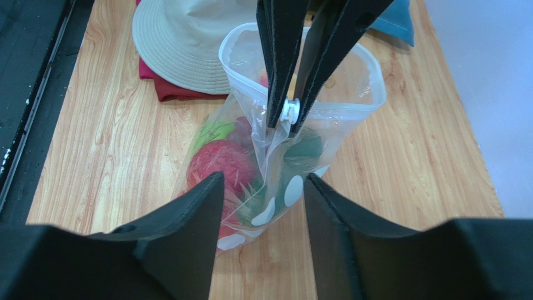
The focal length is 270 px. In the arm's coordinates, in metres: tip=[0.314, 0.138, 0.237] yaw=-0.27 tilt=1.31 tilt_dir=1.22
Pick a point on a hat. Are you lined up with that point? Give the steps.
Hat: pixel (180, 27)
Where the gripper would land, going straight down: (217, 230)
Gap right in the image ≈ -0.072 m
Gap up in the image ≈ 0.235 m
Image right, in the arm's axes = (cos(yaw), sin(yaw)) = (cos(-0.27), sin(-0.27)) = (0.964, -0.267)
Image up, in the arm's axes = (-sin(yaw), cos(yaw)) = (0.267, 0.964)
Move = gap right × image right + gap up × image up = -0.072 × (0.964, -0.267) + 0.235 × (0.267, 0.964) = (-0.007, 0.246) m
Goal = tip + move = (0.314, 0.138) + (-0.007, 0.246) = (0.307, 0.384) m
Length of the move = √((-0.007)² + 0.246²) = 0.246 m
Lined up (within 0.02 m)? 0.246 ≥ 0.02, so no
